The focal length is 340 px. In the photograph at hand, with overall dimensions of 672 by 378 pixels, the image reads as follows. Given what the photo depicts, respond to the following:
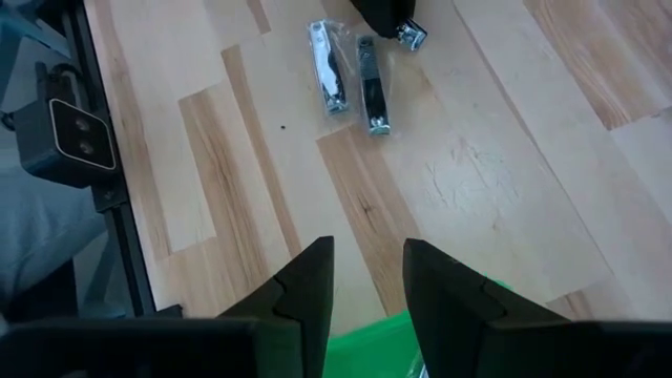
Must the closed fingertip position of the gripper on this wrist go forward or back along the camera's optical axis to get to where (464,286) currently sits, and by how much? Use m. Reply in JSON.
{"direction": "back", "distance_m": 0.038}

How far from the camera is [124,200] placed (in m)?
0.24

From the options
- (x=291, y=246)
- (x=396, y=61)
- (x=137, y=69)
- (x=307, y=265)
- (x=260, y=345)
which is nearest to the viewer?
(x=260, y=345)

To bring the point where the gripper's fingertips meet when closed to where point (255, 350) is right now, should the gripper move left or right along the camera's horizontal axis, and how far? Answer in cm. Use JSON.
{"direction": "left", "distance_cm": 1.9}

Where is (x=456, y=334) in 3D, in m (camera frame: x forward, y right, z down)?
(0.069, 0.024, 0.029)

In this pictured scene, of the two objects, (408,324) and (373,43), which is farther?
(373,43)

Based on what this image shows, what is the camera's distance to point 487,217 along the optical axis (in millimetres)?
215

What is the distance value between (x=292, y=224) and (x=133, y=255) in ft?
0.38

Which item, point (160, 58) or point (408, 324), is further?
point (160, 58)

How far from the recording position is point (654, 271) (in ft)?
0.65

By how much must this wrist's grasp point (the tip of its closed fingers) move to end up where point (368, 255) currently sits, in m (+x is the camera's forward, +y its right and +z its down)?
(0.109, 0.009, 0.023)

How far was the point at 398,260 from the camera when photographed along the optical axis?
0.22m

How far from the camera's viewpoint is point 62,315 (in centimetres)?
60.5

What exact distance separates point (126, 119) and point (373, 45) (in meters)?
0.20

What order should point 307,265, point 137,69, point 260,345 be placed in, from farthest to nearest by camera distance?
point 137,69, point 307,265, point 260,345

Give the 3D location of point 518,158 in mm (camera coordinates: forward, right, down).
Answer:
(222, 118, -22)

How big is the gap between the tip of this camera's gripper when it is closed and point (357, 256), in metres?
0.11

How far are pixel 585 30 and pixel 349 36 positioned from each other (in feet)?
0.54

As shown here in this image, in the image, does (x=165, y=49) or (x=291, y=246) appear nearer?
(x=291, y=246)

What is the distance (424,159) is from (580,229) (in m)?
0.10

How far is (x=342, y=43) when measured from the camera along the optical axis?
255 mm

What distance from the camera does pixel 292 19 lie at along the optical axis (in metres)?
0.27

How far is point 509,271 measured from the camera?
0.21 meters

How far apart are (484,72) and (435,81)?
0.03 metres

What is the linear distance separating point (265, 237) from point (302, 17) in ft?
0.56

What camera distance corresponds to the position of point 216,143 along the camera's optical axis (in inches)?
9.78

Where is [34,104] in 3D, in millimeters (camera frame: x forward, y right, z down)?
(210, -188, -54)
